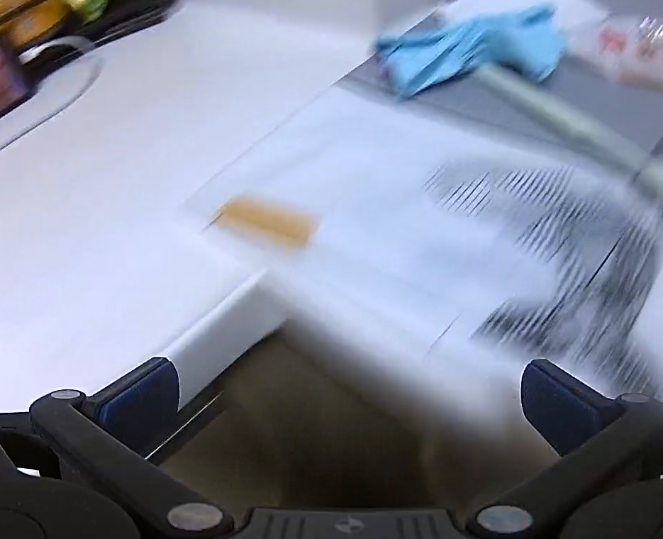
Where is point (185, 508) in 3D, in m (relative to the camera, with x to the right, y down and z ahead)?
(-0.021, 0.034, 0.067)

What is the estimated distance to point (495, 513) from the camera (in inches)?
2.49

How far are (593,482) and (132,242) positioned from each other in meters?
0.28

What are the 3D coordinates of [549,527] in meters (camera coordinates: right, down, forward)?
(0.029, 0.035, 0.060)

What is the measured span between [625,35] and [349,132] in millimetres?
254

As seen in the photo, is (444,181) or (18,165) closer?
(444,181)

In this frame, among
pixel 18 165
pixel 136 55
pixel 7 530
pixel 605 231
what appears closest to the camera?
pixel 7 530

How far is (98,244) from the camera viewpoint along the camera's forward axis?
30.4 centimetres

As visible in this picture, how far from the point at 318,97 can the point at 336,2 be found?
0.441 feet

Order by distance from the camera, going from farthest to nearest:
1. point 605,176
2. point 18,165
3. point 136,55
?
point 136,55, point 18,165, point 605,176

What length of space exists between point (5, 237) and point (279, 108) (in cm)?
22.3

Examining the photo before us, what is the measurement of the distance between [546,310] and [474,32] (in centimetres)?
22.3

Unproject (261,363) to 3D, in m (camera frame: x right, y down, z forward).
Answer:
(-0.042, 0.056, 0.310)

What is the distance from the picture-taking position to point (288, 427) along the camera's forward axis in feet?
1.07

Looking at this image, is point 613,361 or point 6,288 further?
point 6,288

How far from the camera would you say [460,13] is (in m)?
0.40

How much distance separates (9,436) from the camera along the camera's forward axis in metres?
0.09

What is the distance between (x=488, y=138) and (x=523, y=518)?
0.27 meters

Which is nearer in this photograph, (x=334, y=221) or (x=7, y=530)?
(x=7, y=530)

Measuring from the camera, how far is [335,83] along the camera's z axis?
360 mm

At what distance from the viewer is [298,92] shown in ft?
1.25

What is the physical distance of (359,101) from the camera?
0.34 metres

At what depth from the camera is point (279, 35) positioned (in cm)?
45.9
